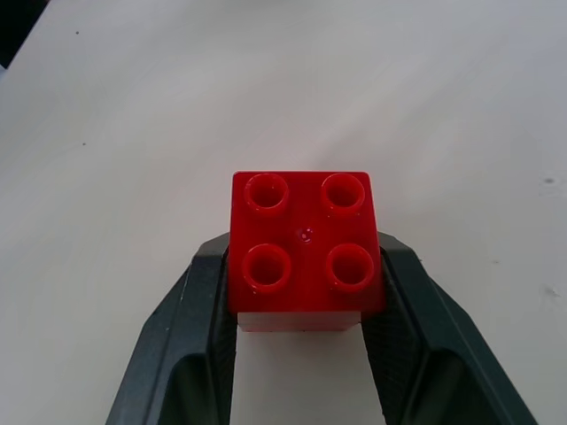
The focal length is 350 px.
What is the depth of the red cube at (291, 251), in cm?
7.4
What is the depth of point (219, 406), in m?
0.06
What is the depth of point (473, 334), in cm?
6.0
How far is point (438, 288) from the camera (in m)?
0.07
